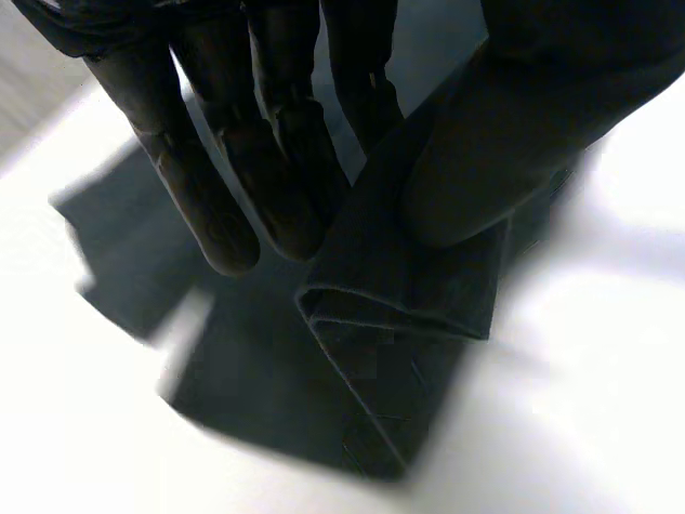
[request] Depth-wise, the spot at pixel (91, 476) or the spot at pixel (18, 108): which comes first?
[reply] the spot at pixel (91, 476)
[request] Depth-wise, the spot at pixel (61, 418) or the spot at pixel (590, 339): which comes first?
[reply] the spot at pixel (590, 339)
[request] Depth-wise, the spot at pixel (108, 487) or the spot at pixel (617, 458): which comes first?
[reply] the spot at pixel (617, 458)
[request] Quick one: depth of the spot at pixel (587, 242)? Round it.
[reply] 22 centimeters
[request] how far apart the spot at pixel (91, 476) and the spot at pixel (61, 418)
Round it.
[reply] 5 centimeters
